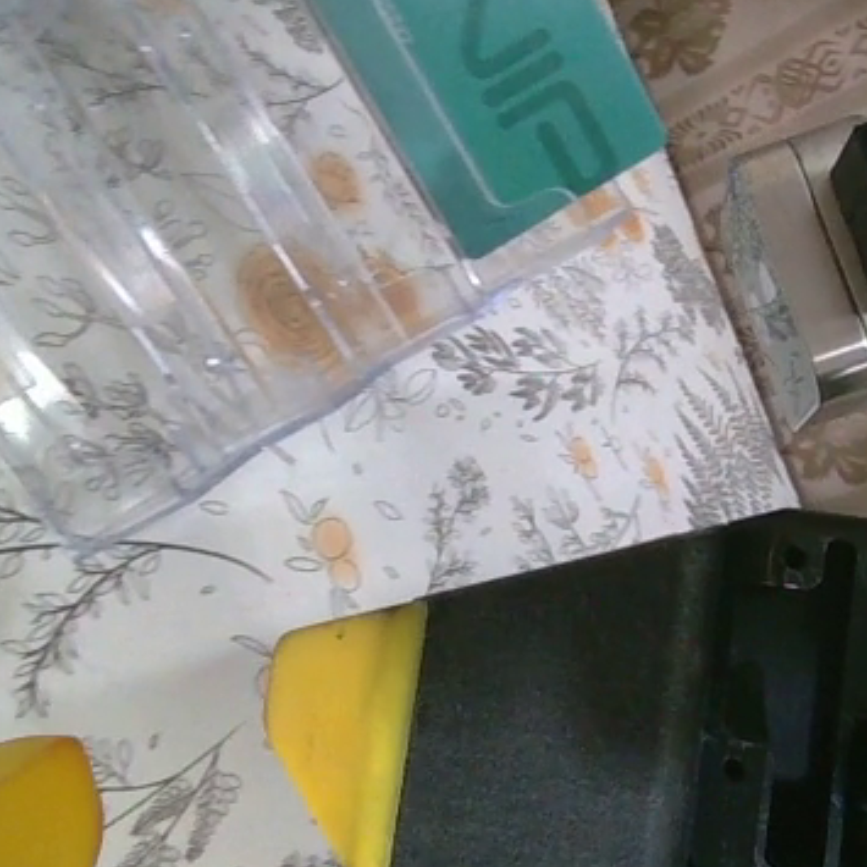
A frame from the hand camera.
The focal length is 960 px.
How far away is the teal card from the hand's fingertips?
About 6.4 in

